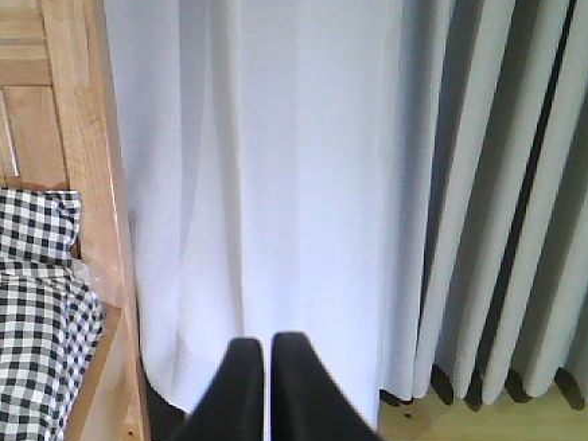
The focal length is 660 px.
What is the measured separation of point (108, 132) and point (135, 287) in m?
0.286

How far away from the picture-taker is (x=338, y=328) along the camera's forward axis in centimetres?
109.7

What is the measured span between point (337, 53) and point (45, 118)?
0.403 m

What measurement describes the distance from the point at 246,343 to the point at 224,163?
0.865 meters

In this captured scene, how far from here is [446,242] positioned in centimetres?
118.1

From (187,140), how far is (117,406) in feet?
1.335

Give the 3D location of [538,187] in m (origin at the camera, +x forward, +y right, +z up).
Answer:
(1.127, 0.403, 0.054)

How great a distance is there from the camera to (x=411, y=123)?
1076mm

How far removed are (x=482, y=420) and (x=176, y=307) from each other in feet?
2.287

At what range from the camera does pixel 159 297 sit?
1058mm

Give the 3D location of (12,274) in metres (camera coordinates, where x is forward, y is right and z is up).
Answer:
(0.825, -0.351, -0.068)

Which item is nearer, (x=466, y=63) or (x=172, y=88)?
(x=172, y=88)

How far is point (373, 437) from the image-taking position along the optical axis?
85mm

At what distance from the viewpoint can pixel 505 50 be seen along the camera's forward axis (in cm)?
107.4

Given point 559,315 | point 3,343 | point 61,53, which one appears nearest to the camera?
point 3,343

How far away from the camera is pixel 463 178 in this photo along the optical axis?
1.126m

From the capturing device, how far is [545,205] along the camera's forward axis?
1145 mm

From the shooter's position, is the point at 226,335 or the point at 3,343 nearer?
the point at 3,343

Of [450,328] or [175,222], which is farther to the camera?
[450,328]

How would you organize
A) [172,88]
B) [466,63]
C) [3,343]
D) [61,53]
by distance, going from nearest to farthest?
[3,343] < [61,53] < [172,88] < [466,63]

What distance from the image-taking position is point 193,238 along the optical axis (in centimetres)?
103.6

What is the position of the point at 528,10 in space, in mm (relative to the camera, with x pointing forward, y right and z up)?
(1026, 351, 317)
